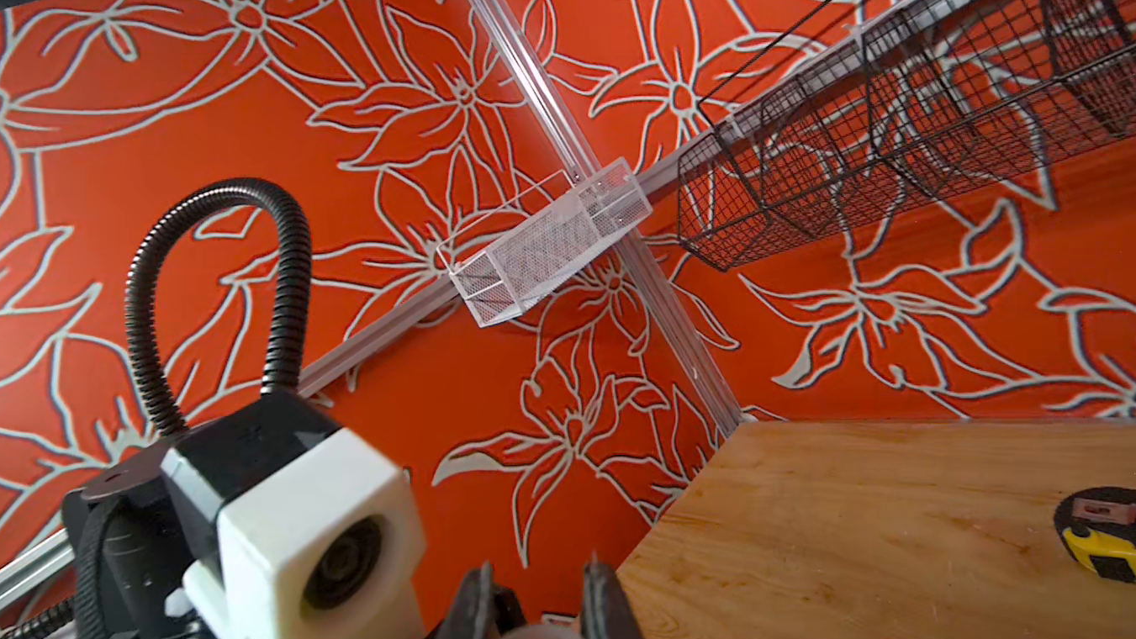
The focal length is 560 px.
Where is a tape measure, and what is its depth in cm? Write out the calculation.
Pixel: (1121, 528)
Edge pixels: (1115, 579), (1135, 490)
Size in pixels = √((1135 - 1115)² + (579 - 490)²) = 91 px
True size ≈ 6.1 cm
Depth = focal length · true size / size in pixels = 560 · 6.1 / 91 = 37.5 cm
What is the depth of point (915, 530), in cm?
52.7
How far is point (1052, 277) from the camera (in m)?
0.520
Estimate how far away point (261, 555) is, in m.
0.098
